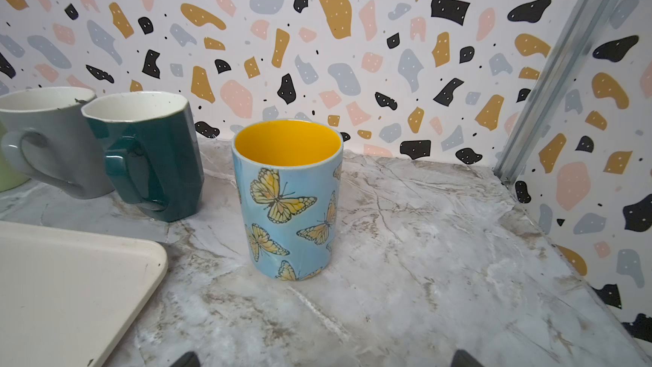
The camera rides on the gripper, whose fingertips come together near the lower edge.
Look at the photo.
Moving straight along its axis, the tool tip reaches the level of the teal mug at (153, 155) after 17 centimeters.
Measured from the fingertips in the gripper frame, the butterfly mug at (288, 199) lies 3 centimeters to the left, 2 centimeters up and 10 centimeters forward.
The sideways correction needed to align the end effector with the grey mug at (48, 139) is 28 centimeters to the left.
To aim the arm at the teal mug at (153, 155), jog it 16 centimeters to the left and 3 centimeters up.
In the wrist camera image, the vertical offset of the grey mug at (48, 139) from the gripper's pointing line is 4 centimeters up.
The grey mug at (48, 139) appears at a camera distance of 25 centimeters.
